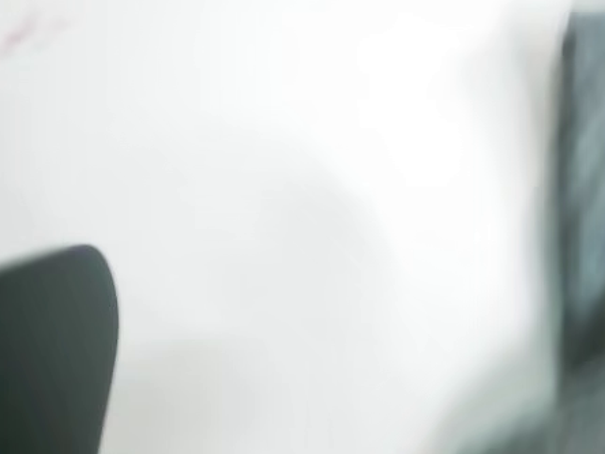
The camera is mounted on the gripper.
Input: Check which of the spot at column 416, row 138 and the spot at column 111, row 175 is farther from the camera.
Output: The spot at column 111, row 175
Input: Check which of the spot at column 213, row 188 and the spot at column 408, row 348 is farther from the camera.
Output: The spot at column 213, row 188
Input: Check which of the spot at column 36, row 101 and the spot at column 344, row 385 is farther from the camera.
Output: The spot at column 36, row 101
